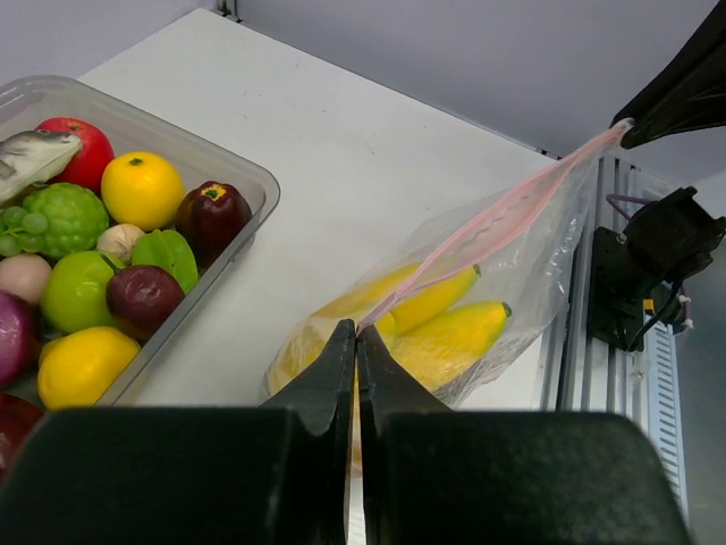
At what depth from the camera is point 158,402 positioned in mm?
389

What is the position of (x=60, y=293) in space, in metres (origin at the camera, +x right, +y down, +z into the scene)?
(-0.251, 0.014, 0.362)

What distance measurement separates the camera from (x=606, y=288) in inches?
22.68

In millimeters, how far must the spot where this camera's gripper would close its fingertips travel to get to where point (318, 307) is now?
335

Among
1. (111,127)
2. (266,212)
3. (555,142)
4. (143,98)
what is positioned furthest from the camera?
(555,142)

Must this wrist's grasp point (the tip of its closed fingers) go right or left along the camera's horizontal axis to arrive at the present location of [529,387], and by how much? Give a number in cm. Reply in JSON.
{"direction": "right", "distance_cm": 18.2}

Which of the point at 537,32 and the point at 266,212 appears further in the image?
the point at 537,32

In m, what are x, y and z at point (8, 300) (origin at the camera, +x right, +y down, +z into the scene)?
(-0.285, 0.019, 0.349)

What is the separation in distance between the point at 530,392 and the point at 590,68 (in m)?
0.537

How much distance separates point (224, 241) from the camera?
43.7 centimetres

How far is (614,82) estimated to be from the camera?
0.698 m

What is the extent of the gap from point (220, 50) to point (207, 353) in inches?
21.19

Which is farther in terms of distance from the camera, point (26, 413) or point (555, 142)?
point (555, 142)

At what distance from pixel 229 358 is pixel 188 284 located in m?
0.080

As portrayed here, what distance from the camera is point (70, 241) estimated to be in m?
0.410

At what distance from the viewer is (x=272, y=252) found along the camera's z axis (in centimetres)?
51.0

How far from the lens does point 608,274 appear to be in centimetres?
57.6

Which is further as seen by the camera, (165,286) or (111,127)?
(111,127)

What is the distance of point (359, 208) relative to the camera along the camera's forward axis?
0.579 metres

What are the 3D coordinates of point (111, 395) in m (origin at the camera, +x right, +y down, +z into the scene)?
(-0.178, 0.084, 0.308)

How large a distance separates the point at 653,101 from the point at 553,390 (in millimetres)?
328

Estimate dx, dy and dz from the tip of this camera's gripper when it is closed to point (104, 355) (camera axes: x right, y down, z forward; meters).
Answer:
(-0.200, 0.042, 0.191)

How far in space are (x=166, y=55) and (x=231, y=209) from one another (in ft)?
1.350

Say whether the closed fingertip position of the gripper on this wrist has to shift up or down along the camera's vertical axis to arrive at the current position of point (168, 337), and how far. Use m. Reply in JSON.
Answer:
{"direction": "down", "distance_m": 0.028}

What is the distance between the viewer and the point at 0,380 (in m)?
0.336

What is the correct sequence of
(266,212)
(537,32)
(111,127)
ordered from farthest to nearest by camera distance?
(537,32)
(111,127)
(266,212)

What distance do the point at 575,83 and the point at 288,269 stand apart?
57.5 cm
